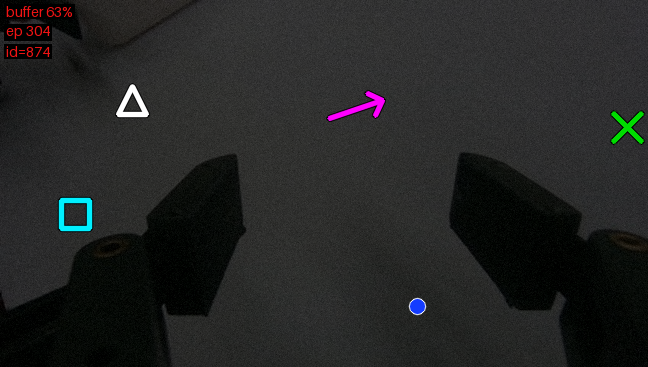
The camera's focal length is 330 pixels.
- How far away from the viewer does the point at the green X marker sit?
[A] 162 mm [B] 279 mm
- A
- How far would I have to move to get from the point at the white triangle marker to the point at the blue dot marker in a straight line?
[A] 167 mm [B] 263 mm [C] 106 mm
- B
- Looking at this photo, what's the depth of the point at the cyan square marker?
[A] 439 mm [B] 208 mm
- B
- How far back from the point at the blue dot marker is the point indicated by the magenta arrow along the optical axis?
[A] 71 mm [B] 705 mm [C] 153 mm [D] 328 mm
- A
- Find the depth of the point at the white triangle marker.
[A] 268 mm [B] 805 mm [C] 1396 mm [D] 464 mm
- A
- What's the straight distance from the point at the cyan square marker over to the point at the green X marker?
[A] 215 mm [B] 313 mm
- B
